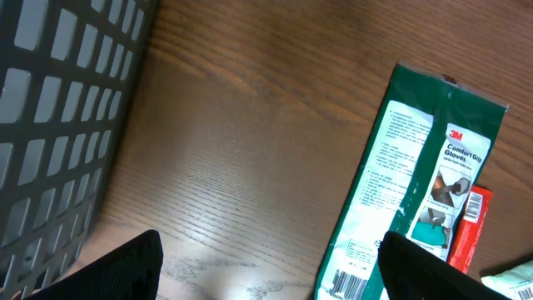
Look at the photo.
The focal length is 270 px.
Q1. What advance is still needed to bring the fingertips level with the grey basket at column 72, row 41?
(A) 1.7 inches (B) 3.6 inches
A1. B

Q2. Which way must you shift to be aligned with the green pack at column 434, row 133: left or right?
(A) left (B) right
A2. B

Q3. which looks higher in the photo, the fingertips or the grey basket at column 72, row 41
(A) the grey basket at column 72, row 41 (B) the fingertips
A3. A

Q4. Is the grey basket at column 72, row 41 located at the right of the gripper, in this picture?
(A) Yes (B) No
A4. B

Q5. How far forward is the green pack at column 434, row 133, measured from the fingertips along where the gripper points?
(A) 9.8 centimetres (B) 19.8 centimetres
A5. B

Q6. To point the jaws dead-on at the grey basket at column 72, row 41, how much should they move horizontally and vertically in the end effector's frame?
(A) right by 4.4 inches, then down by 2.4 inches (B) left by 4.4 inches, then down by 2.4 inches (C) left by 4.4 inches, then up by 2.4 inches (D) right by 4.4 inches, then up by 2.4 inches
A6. C

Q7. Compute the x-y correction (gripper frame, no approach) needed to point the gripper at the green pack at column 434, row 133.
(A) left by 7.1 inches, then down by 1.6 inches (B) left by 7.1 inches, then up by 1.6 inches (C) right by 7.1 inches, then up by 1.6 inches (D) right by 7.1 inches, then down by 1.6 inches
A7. D

